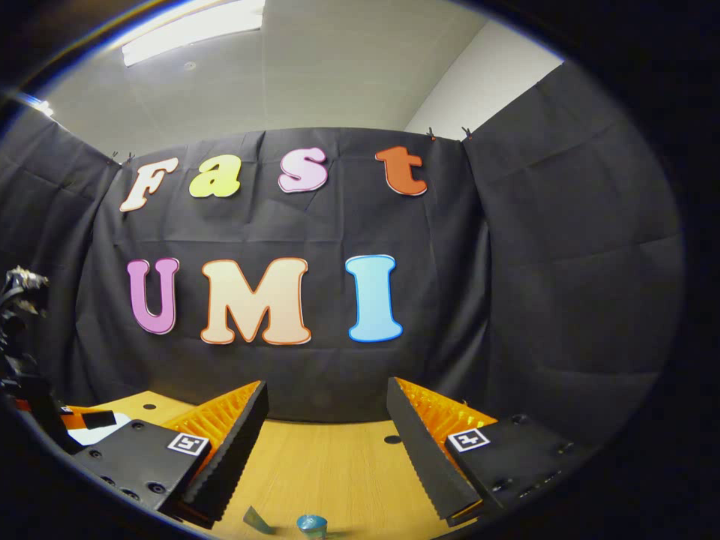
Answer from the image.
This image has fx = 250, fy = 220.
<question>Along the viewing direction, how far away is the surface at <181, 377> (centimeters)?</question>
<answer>61.1 cm.</answer>
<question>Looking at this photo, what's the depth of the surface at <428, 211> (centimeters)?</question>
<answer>87.8 cm.</answer>
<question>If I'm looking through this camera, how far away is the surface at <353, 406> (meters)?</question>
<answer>0.694 m.</answer>
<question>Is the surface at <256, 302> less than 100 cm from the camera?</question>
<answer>Yes.</answer>
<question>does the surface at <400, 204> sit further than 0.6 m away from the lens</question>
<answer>Yes.</answer>
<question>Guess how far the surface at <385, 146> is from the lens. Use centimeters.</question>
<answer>95.0 cm.</answer>
